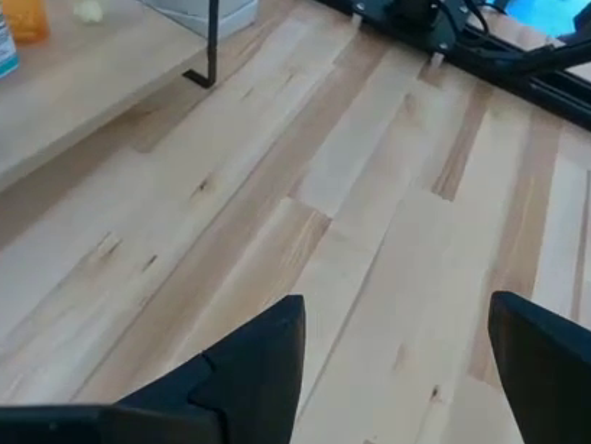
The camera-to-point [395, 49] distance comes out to 55.3 cm.
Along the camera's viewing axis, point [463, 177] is 44.2 cm out.
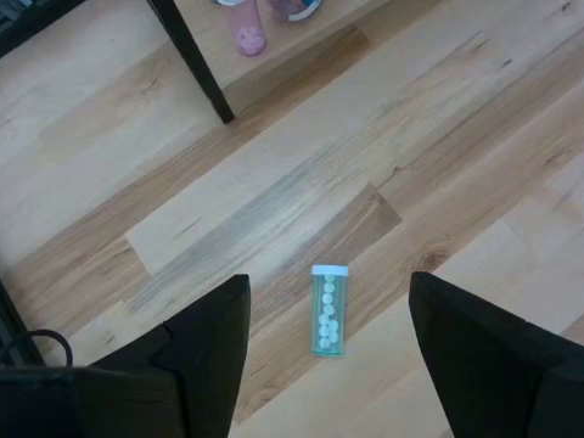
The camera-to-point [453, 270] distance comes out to 29.6 cm.
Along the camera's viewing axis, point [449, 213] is 30.7 cm out.
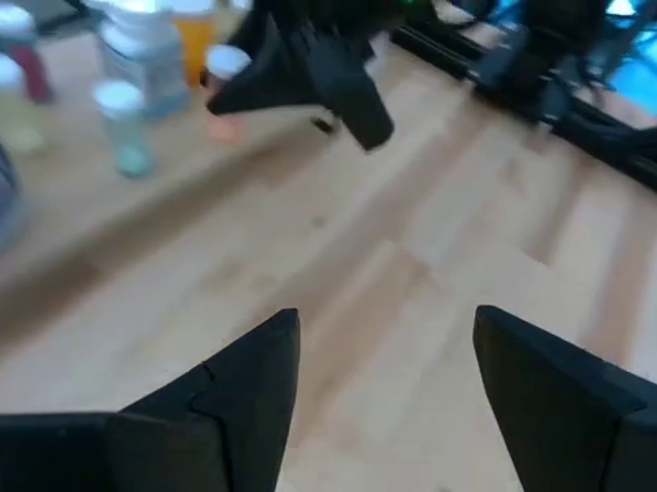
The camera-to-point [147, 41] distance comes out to 31.6 cm.
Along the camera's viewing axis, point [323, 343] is 32.3 cm out.
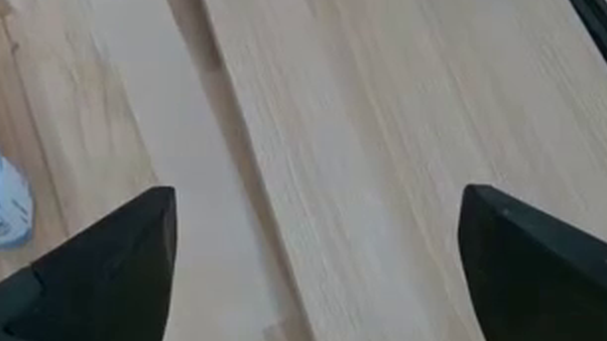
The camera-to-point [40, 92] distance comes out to 36.9 cm.
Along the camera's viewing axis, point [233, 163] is 36.4 cm out.
